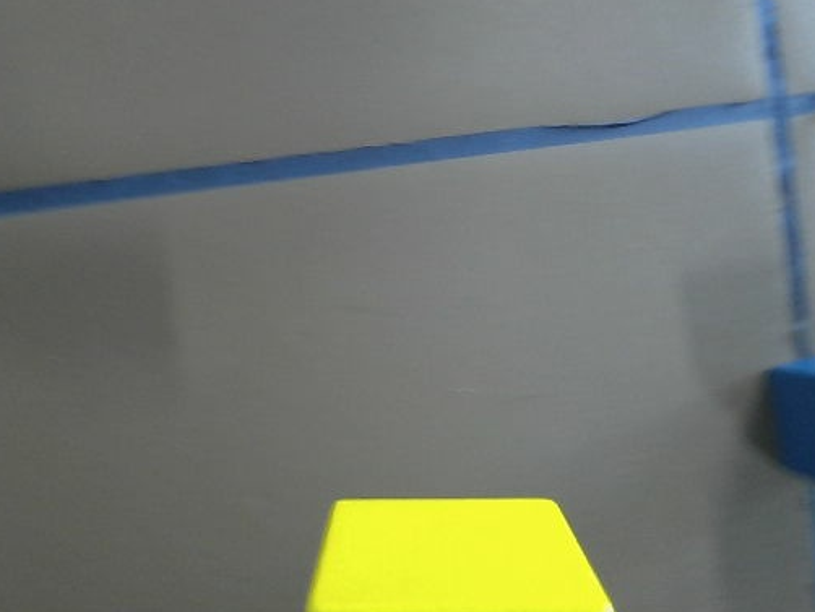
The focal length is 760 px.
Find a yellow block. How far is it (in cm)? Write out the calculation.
Location: (426, 585)
Opposite edges: (314, 584), (599, 584)
Apparent size = 599 - 314 = 285 px
Real size ~ 4.6 cm
Distance from the camera = focal length * real size / apparent size = 760 * 4.6 / 285 = 12.3 cm
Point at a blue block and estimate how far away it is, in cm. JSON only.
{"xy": [812, 390], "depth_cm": 33.1}
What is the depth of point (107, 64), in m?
0.300
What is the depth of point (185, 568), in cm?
30.5
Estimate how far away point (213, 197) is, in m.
0.308
